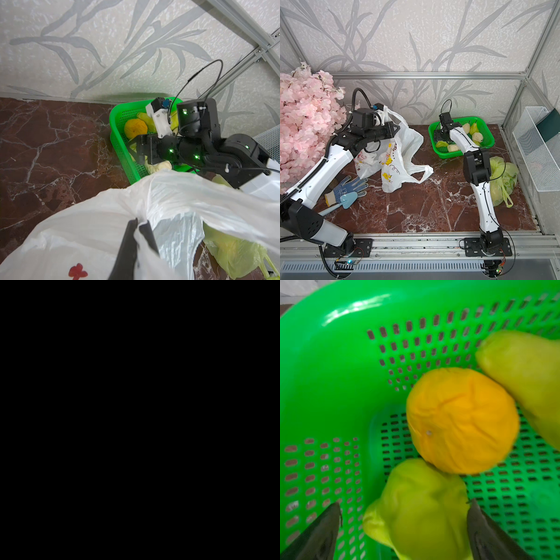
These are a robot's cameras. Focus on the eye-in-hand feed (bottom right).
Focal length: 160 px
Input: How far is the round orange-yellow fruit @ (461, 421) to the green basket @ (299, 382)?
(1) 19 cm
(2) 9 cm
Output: 2
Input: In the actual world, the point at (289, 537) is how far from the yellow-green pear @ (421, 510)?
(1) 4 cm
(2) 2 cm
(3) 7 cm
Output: 3
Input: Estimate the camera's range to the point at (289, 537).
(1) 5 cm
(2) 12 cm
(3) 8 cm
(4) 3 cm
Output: 3
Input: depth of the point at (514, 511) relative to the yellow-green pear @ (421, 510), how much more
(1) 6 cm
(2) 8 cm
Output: 1
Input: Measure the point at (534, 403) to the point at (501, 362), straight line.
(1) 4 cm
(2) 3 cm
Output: 2
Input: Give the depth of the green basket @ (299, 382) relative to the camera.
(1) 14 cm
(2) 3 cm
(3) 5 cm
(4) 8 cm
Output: 4
